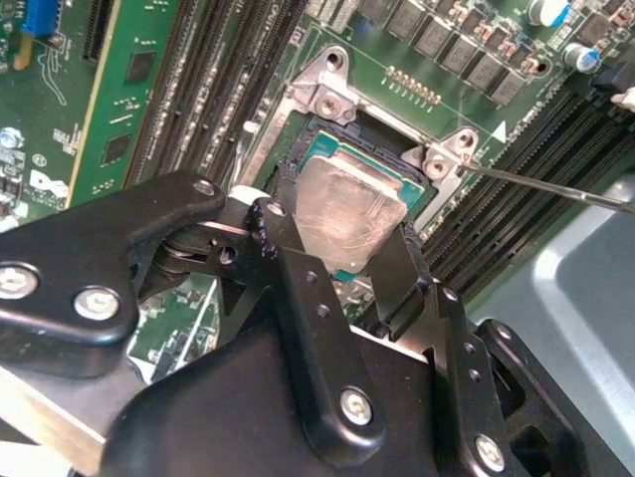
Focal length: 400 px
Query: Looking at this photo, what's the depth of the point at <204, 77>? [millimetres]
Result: 132 millimetres
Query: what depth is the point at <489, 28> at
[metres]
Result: 0.123 metres
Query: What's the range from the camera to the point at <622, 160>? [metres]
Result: 0.149 metres
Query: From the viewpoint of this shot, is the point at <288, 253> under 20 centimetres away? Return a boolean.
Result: true
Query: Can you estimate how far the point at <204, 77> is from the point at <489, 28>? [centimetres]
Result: 9.3 centimetres
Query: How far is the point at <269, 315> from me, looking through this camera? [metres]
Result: 0.086 metres
